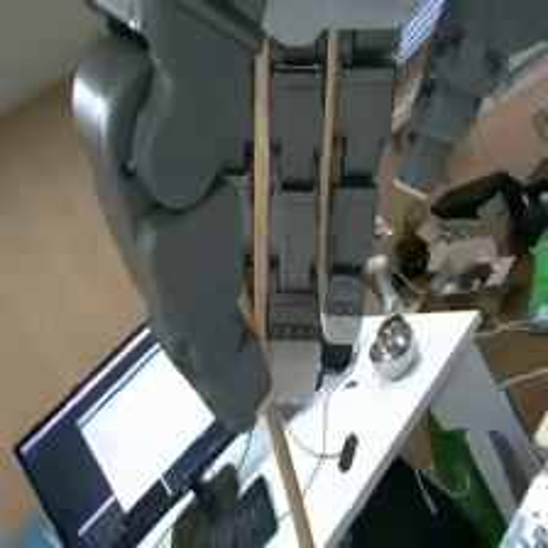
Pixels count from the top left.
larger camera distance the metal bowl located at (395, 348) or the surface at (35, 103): The surface at (35, 103).
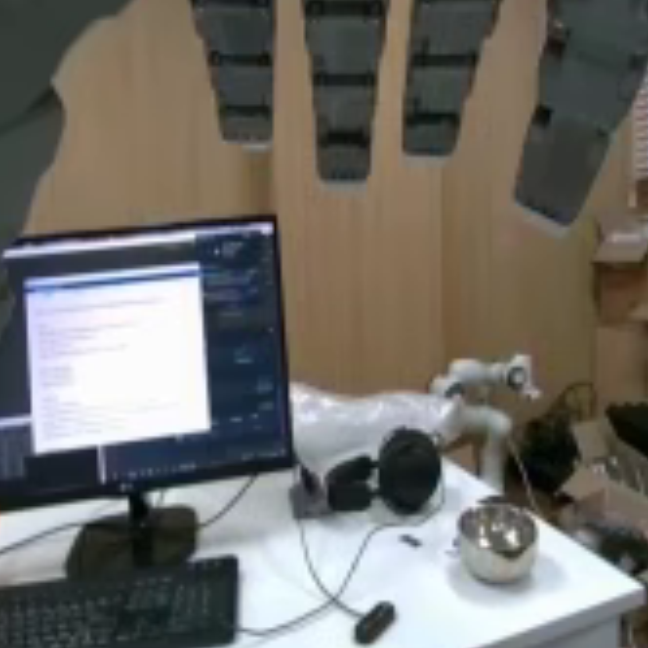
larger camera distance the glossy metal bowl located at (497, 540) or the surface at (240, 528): The surface at (240, 528).
